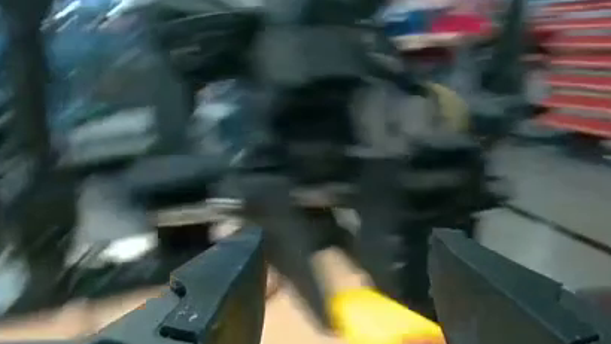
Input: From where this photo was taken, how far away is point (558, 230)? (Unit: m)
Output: Approximately 2.52 m.
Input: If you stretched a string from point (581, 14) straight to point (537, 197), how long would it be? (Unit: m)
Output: Approximately 1.47 m.
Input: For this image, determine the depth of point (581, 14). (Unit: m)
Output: Approximately 3.38 m.
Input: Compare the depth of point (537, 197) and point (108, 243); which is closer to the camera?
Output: Point (108, 243).
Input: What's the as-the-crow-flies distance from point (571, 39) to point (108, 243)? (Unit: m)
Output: Approximately 3.75 m.
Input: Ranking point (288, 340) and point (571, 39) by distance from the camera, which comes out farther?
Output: Point (571, 39).
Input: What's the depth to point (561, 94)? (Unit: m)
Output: Approximately 3.63 m.
